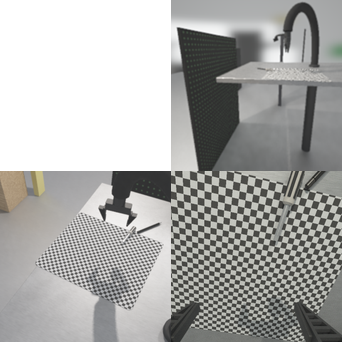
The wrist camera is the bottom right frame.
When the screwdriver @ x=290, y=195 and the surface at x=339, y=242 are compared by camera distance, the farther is the surface at x=339, y=242.
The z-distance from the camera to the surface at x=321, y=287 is 0.24 m.
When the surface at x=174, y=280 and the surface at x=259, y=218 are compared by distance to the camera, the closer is the surface at x=259, y=218.
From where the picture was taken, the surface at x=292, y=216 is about 0.19 m away.
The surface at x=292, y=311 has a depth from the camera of 0.26 m.
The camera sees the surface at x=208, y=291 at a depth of 0.25 m.
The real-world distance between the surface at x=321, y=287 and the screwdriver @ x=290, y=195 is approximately 0.20 m.
